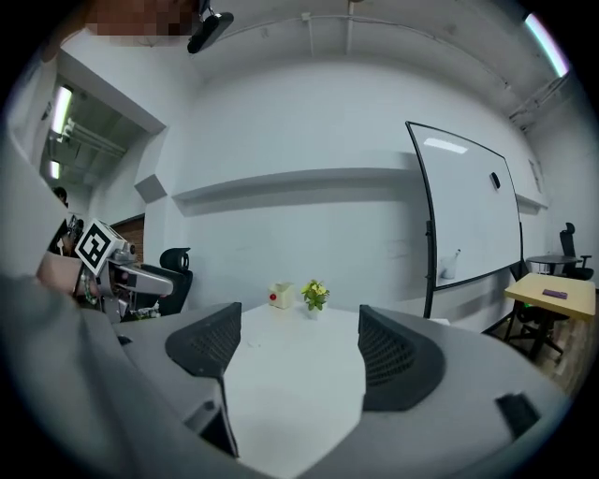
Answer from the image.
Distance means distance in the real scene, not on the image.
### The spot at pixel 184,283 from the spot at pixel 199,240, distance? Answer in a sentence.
The estimated distance from the spot at pixel 199,240 to the spot at pixel 184,283 is 53.7 centimeters.

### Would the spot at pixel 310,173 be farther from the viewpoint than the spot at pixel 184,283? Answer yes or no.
Yes

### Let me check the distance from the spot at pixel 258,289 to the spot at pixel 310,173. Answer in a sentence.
The estimated distance from the spot at pixel 310,173 to the spot at pixel 258,289 is 87.4 centimeters.

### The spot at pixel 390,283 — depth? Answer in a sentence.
The spot at pixel 390,283 appears at a camera distance of 84.5 centimeters.

